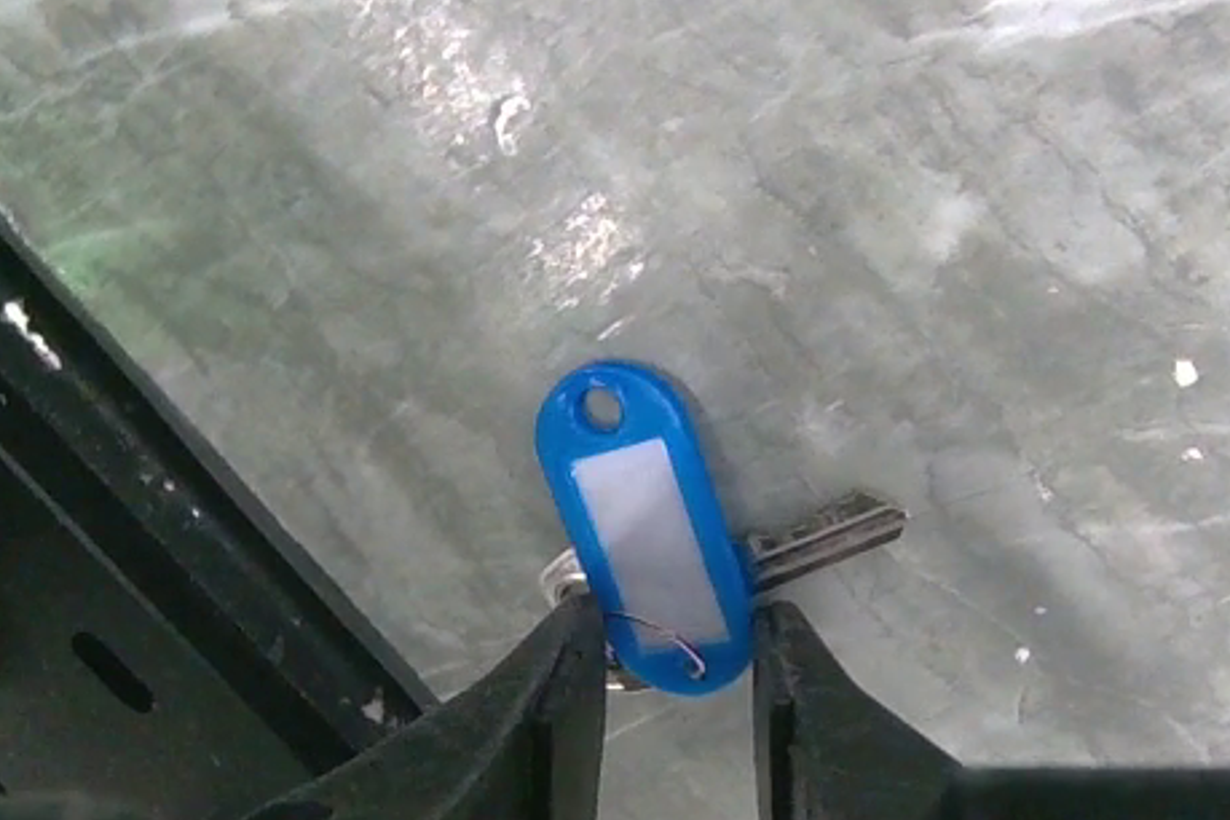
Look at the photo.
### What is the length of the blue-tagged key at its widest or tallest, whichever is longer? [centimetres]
Roughly 4.9 centimetres

